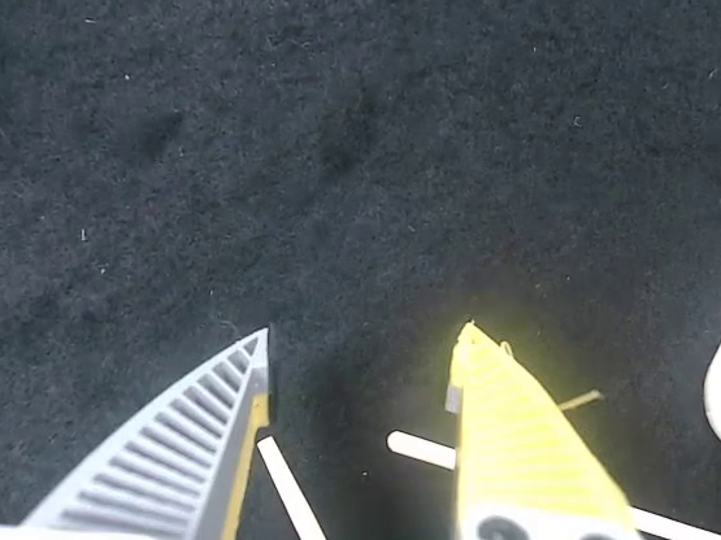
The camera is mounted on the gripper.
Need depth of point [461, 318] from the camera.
17.5 cm
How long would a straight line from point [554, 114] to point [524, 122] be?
1.1 cm
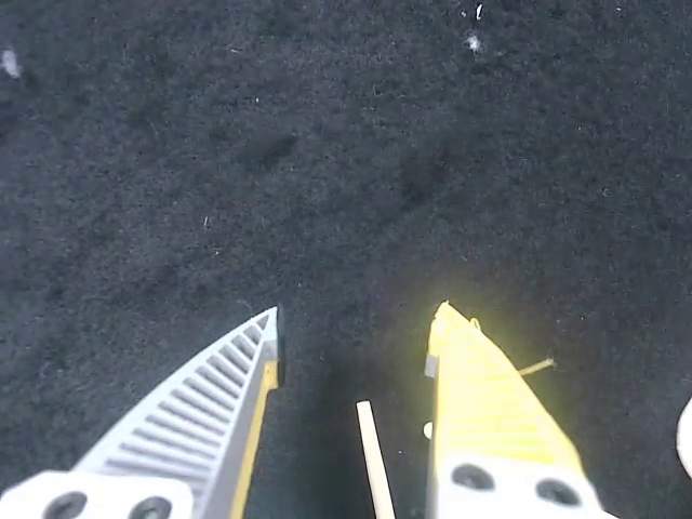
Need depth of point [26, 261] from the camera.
15.4 cm
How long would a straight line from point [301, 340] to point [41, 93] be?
11.9 cm
